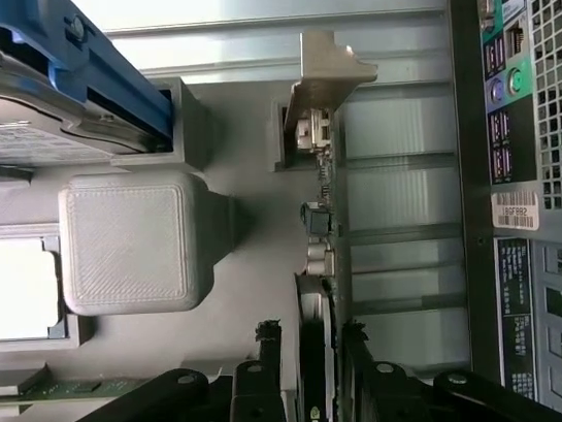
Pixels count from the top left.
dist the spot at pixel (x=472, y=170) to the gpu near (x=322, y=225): 11 cm
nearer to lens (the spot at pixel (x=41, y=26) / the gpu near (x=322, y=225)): the spot at pixel (x=41, y=26)
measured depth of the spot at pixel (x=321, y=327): 14 cm
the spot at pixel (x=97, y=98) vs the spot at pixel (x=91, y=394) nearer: the spot at pixel (x=97, y=98)
